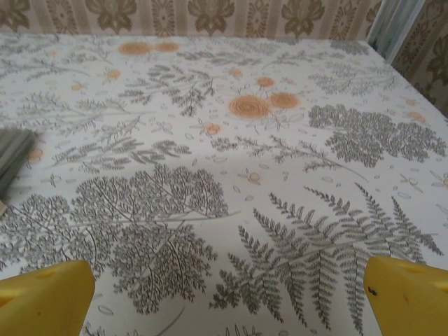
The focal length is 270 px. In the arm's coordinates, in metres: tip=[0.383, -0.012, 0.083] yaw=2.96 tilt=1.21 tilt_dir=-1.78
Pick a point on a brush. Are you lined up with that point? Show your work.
Brush: pixel (12, 157)
Spot straight below the gripper: (220, 327)
Gap right in the image ≈ -0.158 m
Gap up in the image ≈ 0.110 m
Image right, in the arm's axes = (cos(yaw), sin(yaw)) = (cos(2.96), sin(2.96)) = (-0.984, 0.181)
Image up, in the arm's axes = (-sin(yaw), cos(yaw)) = (-0.181, -0.984)
Move = gap right * image right + gap up * image up = -0.158 * (-0.984, 0.181) + 0.110 * (-0.181, -0.984) = (0.136, -0.137) m
Target = tip + move = (0.383, -0.012) + (0.136, -0.137) = (0.519, -0.149) m
Length of the move = sqrt(0.136^2 + (-0.137)^2) = 0.193 m
Lined up (within 0.02 m)? 0.193 >= 0.02, so no
